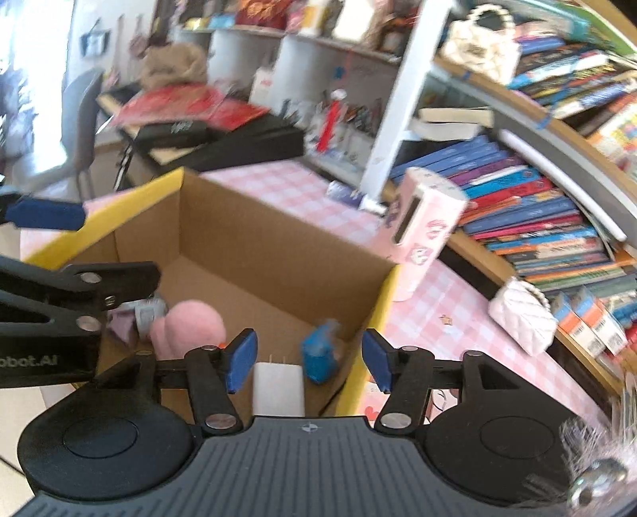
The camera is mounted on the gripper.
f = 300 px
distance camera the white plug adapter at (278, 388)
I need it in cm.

23 centimetres

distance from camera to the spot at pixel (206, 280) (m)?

0.33 metres

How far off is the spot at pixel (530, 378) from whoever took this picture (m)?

0.33 metres

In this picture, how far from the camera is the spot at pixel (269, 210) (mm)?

264 millimetres

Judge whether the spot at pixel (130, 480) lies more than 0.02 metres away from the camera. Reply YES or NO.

YES

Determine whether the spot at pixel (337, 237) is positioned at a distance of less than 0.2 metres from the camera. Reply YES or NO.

NO

